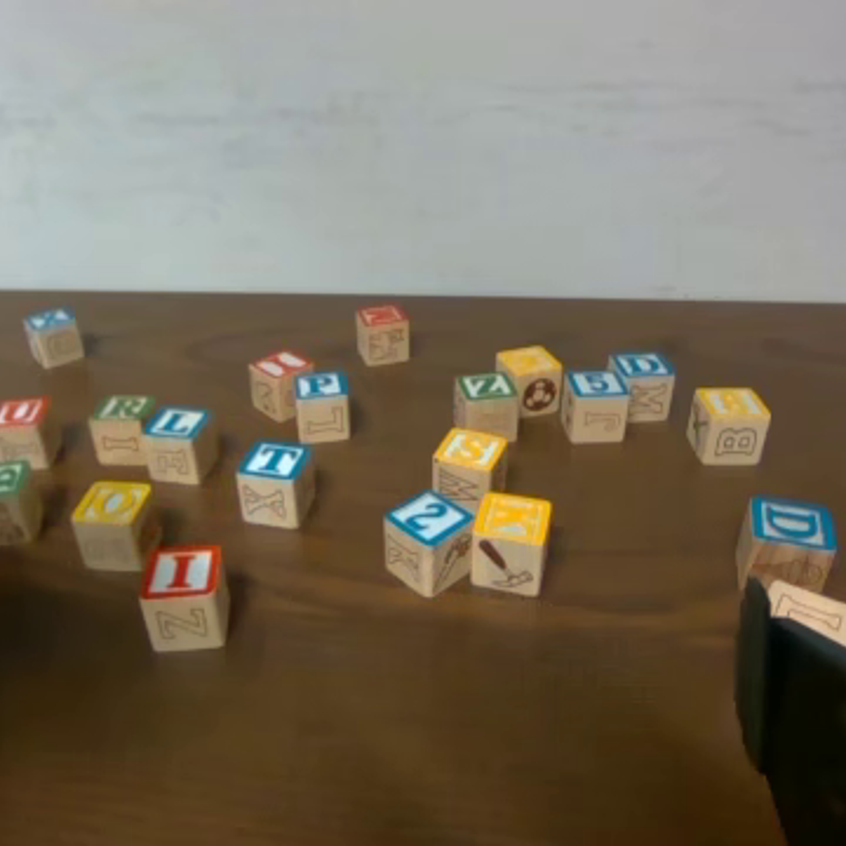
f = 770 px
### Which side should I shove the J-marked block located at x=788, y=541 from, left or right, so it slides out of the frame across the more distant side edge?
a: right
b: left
a

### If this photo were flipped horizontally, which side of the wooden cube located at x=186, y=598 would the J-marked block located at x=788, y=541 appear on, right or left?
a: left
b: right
a

